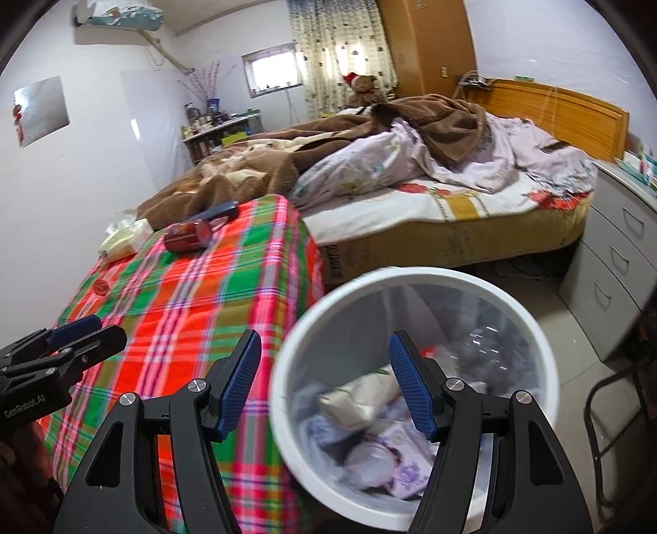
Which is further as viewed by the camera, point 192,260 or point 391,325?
point 192,260

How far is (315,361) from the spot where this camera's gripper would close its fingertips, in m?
0.108

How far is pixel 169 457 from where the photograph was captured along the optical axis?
0.142 metres

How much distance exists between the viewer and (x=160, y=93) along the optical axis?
1.488 m

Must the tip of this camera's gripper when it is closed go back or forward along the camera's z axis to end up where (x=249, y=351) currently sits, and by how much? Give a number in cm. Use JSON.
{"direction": "back", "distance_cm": 2.9}

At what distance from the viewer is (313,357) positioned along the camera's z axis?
22.5 centimetres

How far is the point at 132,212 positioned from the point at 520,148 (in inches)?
52.99

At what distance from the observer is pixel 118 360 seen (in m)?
0.233

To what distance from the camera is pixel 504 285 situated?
0.801 m

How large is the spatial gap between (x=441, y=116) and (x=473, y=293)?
2.765 feet

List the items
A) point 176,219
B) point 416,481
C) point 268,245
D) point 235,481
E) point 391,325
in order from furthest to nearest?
point 176,219 > point 268,245 > point 391,325 > point 416,481 > point 235,481

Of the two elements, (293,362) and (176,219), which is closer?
(293,362)

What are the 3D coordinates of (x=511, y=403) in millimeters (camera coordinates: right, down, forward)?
(64, 44, 60)

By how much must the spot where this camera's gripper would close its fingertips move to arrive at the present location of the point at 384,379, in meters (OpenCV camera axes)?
(0.054, 0.059, 0.079)

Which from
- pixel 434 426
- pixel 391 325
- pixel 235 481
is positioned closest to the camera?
pixel 434 426

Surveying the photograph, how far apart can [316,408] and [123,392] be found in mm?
219

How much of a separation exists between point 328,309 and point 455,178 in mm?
681

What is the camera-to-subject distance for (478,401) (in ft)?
0.205

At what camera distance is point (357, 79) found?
6.289ft

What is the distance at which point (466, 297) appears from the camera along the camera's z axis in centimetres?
23.2

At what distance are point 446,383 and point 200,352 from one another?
0.765 feet

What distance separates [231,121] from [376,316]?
2390 millimetres

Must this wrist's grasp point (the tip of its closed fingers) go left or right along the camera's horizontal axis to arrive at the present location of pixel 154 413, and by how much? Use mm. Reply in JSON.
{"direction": "left", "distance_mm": 56}

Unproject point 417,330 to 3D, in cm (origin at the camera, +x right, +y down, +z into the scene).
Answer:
(11.3, 6.8, 27.9)

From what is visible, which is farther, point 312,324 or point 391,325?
point 391,325

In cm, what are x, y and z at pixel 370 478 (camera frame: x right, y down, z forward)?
(4.3, 18.3, 16.8)

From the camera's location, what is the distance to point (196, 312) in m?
0.277
